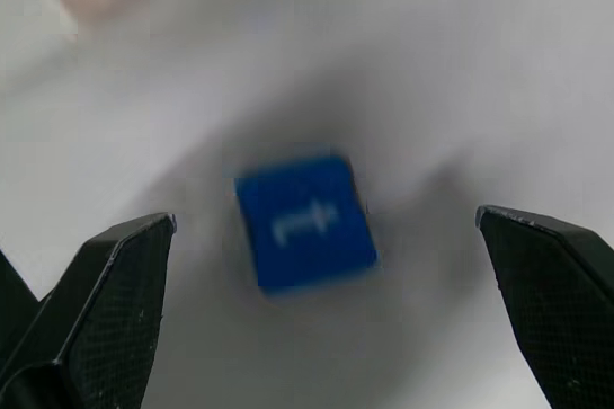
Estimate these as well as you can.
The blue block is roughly 3.1 cm across.
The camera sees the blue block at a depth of 12.0 cm.
